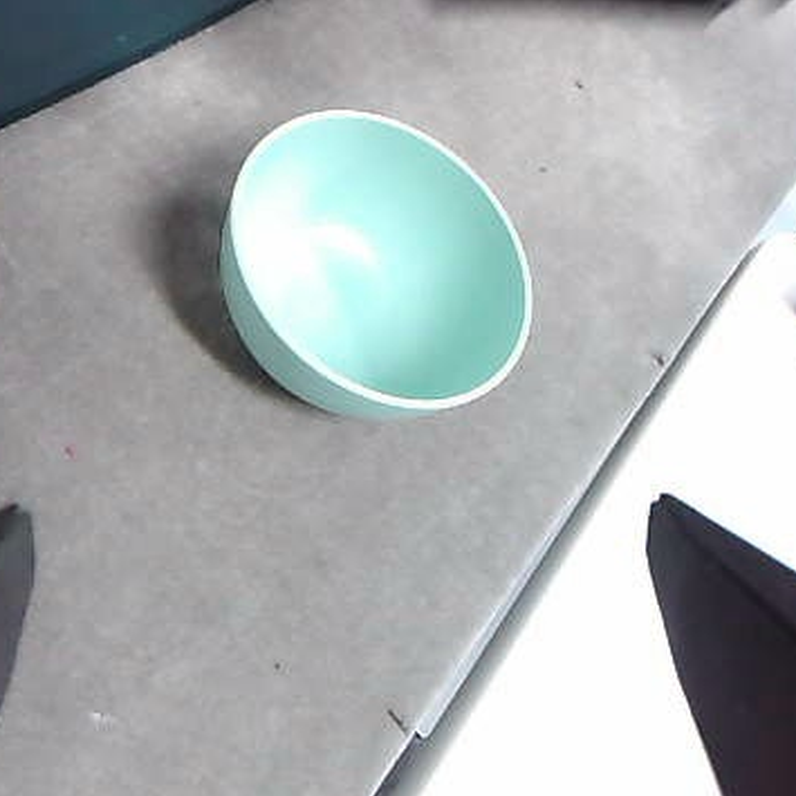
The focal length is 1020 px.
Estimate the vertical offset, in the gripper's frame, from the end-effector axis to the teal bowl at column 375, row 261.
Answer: 69 mm down.
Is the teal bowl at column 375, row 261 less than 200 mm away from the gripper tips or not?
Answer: Nope.
